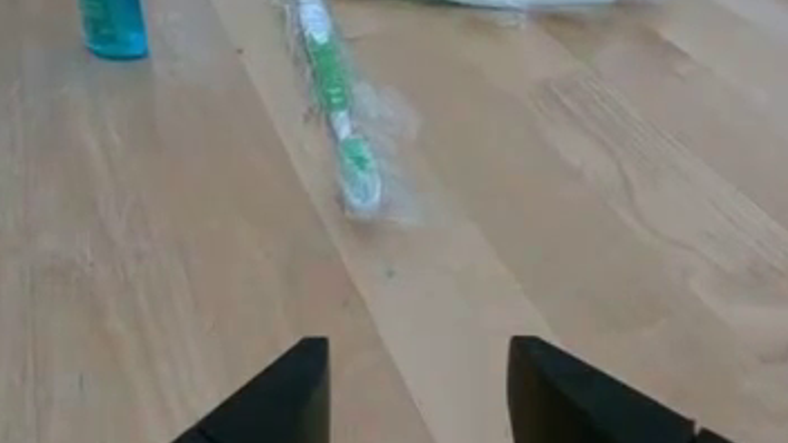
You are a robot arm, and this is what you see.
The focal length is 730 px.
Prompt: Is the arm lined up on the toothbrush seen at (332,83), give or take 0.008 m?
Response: No

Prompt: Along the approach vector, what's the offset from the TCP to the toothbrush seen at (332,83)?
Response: Approx. 8.1 in.

